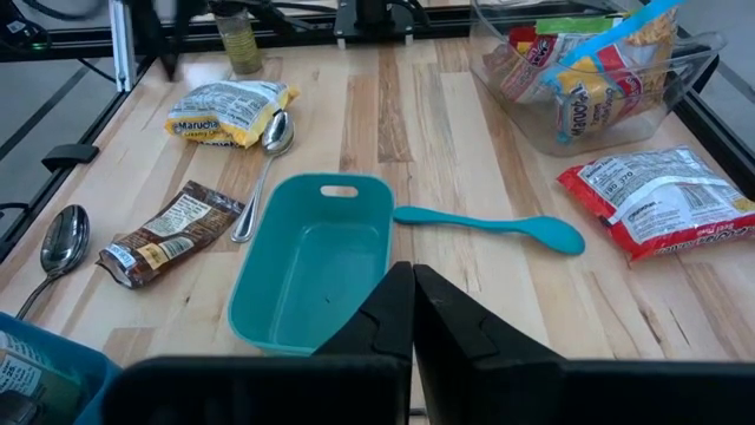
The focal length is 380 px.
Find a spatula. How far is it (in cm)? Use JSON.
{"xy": [490, 224], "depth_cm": 35.7}
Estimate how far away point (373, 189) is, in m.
0.333
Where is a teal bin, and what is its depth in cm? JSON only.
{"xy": [314, 266], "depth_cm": 34.2}
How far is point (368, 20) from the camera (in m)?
0.600
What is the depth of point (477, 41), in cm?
51.5
